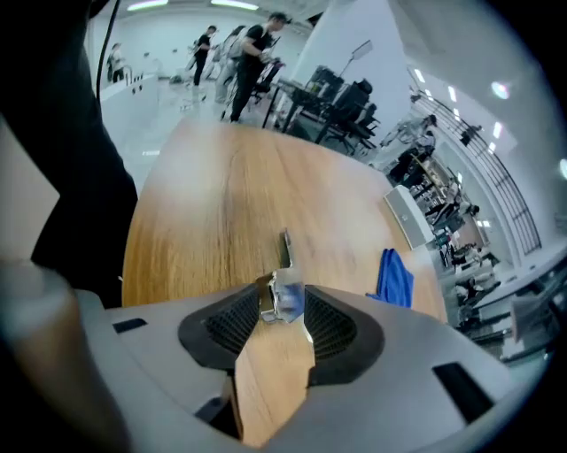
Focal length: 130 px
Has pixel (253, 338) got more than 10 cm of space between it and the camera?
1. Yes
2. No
1
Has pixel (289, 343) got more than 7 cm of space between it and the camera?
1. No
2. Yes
2
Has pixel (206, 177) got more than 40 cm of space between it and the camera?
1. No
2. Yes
1
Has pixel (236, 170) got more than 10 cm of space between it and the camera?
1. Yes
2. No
1
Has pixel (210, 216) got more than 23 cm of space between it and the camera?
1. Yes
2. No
2
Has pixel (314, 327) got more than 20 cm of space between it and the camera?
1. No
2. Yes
1
